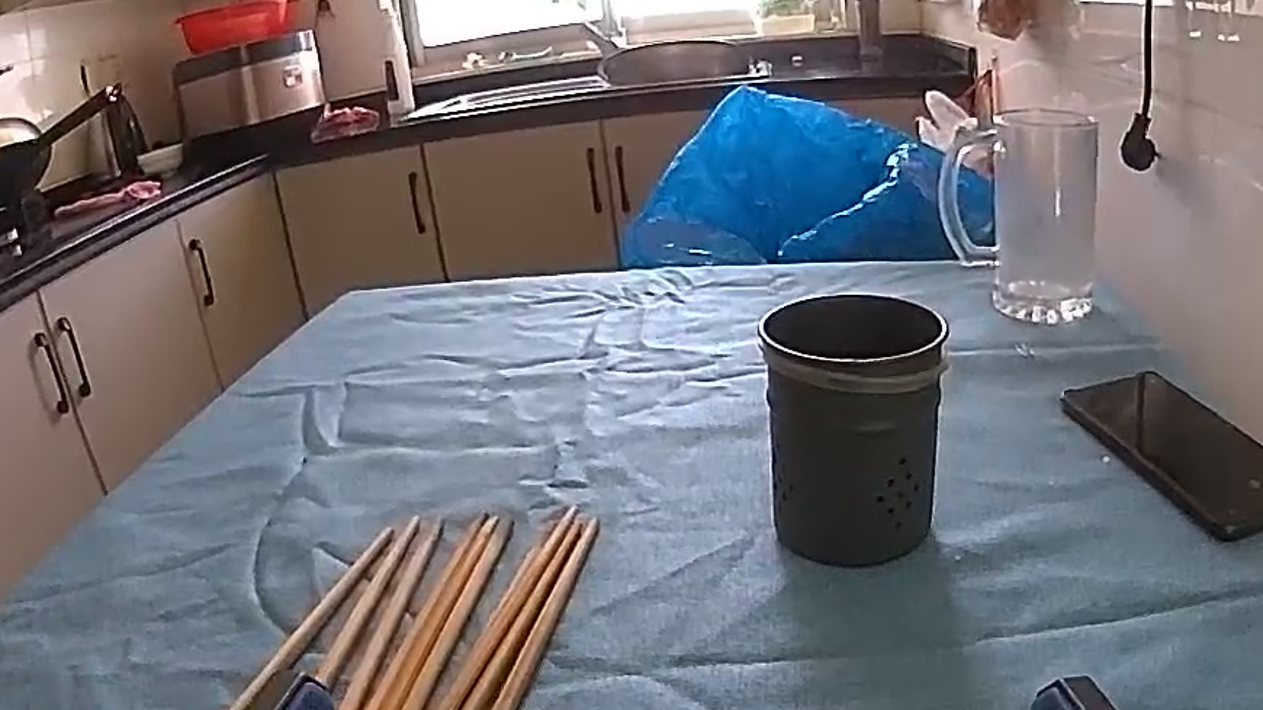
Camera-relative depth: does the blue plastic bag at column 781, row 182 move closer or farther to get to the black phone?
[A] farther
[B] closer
B
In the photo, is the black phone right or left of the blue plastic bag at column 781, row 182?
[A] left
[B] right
B
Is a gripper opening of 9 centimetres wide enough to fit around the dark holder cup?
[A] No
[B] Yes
B
